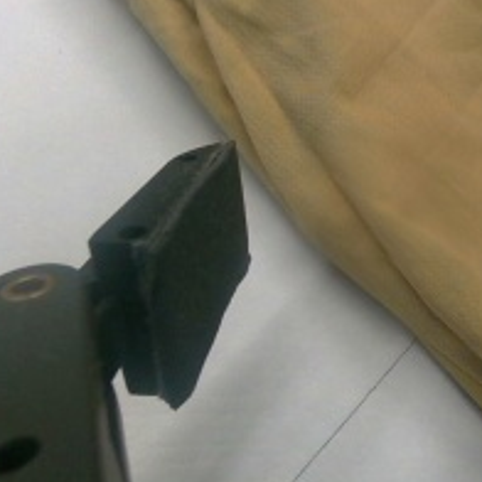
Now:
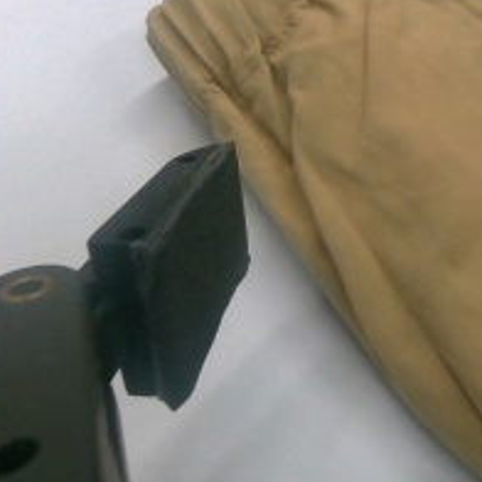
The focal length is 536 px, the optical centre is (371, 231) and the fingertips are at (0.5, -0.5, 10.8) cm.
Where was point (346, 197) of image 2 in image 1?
[248, 44]
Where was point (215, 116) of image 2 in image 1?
out of view
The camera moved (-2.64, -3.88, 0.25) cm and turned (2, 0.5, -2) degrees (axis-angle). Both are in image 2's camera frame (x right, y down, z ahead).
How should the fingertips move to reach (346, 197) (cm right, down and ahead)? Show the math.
Same point in image 1: (248, 44)
Lens distortion: small
Corrected for the turn = (248, 44) rotated by (-2, -0.5, 2) degrees = (251, 60)
Disparity in y = 60 - 197 = -137 px
Pixels from centre = 60 - 231 = -171 px
Depth = (focal length * move down - pixels from centre * move ahead) / disparity = (536 * (-3.88) - (-171) * 0.25) / (-137) = (-2079.68 - (-42.75)) / (-137) = -2036.93 / (-137) = 14.9 cm
Right of the camera = (x - centre x) * depth / focal length = (346 - 371) * 14.9 / 536 = -0.7 cm
Down from the camera = (y - centre y) * depth / focal length = (197 - 231) * 14.9 / 536 = -0.9 cm
Offset = (right, down, depth) - fingertips = (-0.7, -0.9, 14.9) - (0.5, -0.5, 10.8) = (-1.2, -0.4, 4.1) cm
Between the fingers? no
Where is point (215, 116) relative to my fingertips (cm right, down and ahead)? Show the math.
Same point in image 1: out of view, so can't triangulate
Depth by eye: about 16.3 cm
Right of the camera = (x - centre x) * depth / focal length = (215 - 371) * 16.3 / 536 = -4.7 cm
Down from the camera = (y - centre y) * depth / focal length = (116 - 231) * 16.3 / 536 = -3.5 cm
Offset = (right, down, depth) - fingertips = (-4.7, -3.5, 16.3) - (0.5, -0.5, 10.8) = (-5.2, -3.0, 5.5) cm
Between the fingers? no
